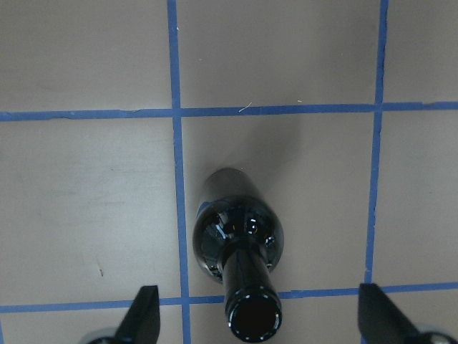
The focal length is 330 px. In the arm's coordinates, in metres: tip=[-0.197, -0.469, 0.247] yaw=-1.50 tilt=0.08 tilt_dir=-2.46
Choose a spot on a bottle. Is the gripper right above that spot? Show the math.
Bottle: pixel (237, 238)
Where the gripper would land: (251, 269)
Error right in the picture ≈ -0.005 m
Error up in the picture ≈ 0.000 m
Picture right, in the arm's axes = (cos(yaw), sin(yaw)) = (cos(-1.50), sin(-1.50)) = (0.071, -0.997)
Picture up, in the arm's axes = (-sin(yaw), cos(yaw)) = (0.997, 0.071)
Move = error right * picture right + error up * picture up = -0.005 * (0.071, -0.997) + 0.000 * (0.997, 0.071) = (0.000, 0.005) m
New position = tip + move = (-0.197, -0.469) + (0.000, 0.005) = (-0.197, -0.464) m
Distance to move = sqrt(0.000^2 + 0.005^2) = 0.005 m
Lined up (within 0.02 m)? 0.005 < 0.02, so yes
